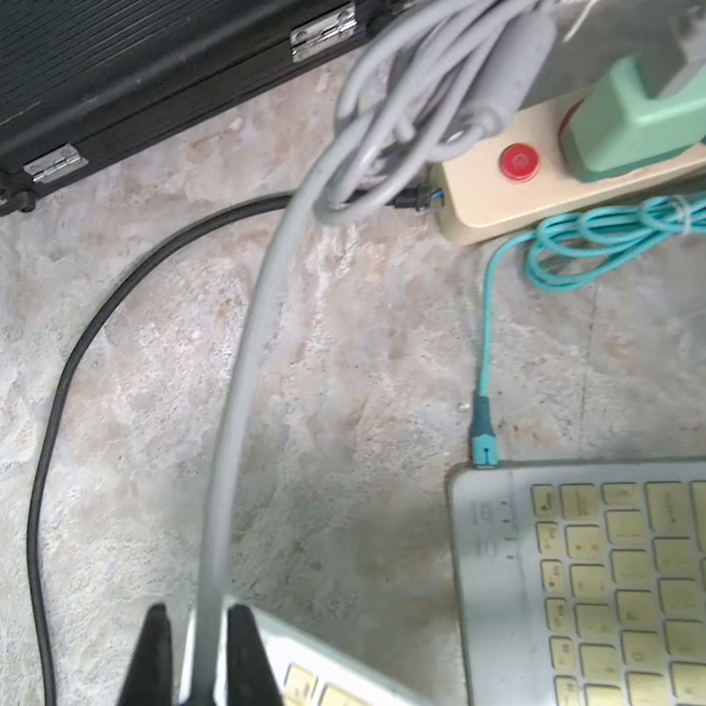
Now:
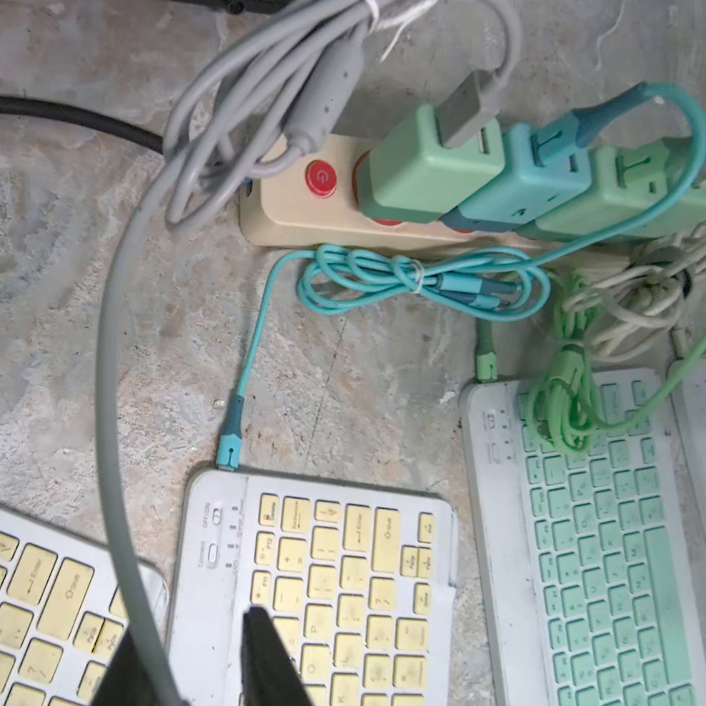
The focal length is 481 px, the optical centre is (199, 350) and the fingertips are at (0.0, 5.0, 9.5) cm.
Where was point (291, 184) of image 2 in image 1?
[484, 183]
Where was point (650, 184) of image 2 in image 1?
out of view
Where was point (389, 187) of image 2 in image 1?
[601, 153]
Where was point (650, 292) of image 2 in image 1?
out of view
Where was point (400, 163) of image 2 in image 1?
[606, 130]
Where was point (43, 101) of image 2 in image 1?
[244, 205]
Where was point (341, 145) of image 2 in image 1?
[536, 117]
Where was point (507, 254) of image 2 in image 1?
out of view
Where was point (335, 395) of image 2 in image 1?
[602, 368]
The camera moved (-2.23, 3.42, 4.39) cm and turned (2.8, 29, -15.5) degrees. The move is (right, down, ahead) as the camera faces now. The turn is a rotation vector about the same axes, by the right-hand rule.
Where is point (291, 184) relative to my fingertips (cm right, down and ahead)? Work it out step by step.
In image 1: (484, 183)
Lens distortion: small
Corrected for the turn = (484, 183) rotated by (-2.8, -29, 15.5) degrees = (238, 271)
Parallax in y = 271 - 184 = 87 px
Pixels from centre = 271 - 350 = -79 px
Depth = (focal length × move down - pixels from centre × move ahead) / parallax = (481 × 3.42 - (-79) × 4.39) / 87 = (1645.02 - (-346.81)) / 87 = 1991.83 / 87 = 22.9 cm
Right of the camera ≈ 4.4 cm
Down from the camera ≈ -7.4 cm
From the fingertips = (right, down, depth) - fingertips = (4.4, -7.4, 22.9) - (0.0, 5.0, 9.5) = (4.4, -12.4, 13.4) cm
Between the fingers? no
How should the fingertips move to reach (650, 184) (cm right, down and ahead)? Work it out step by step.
In image 1: out of view, so can't triangulate
Depth ≈ 20.8 cm
Right of the camera ≈ 19.6 cm
Down from the camera ≈ -6.8 cm
From the fingertips = (right, down, depth) - fingertips = (19.6, -6.8, 20.8) - (0.0, 5.0, 9.5) = (19.6, -11.8, 11.3) cm
Between the fingers? no
